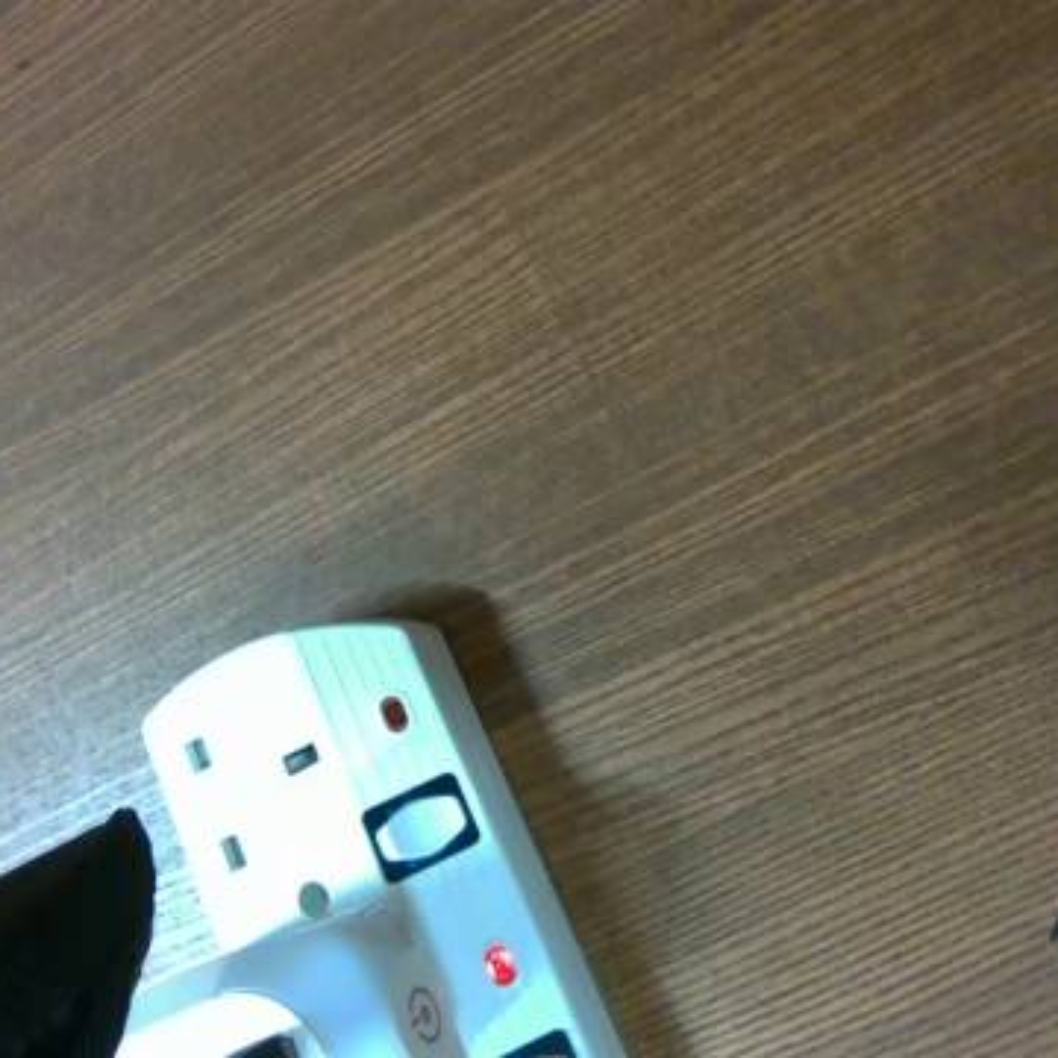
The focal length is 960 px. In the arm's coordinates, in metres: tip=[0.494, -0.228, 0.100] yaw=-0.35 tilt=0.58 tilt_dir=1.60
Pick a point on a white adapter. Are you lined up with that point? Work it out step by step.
White adapter: pixel (398, 944)
Spot straight below the gripper: (738, 748)
Gap right in the image ≈ -0.056 m
Gap up in the image ≈ -0.032 m
Image right, in the arm's axes = (cos(yaw), sin(yaw)) = (cos(-0.35), sin(-0.35)) = (0.939, -0.343)
Image up, in the arm's axes = (-sin(yaw), cos(yaw)) = (0.343, 0.939)
Move = gap right · image right + gap up · image up = -0.056 · (0.939, -0.343) + (-0.032) · (0.343, 0.939) = (-0.064, -0.011) m
New position = tip + move = (0.494, -0.228) + (-0.064, -0.011) = (0.430, -0.239) m
Length of the move = √((-0.064)² + (-0.011)²) = 0.065 m
Lined up (within 0.02 m)? 0.065 ≥ 0.02, so no
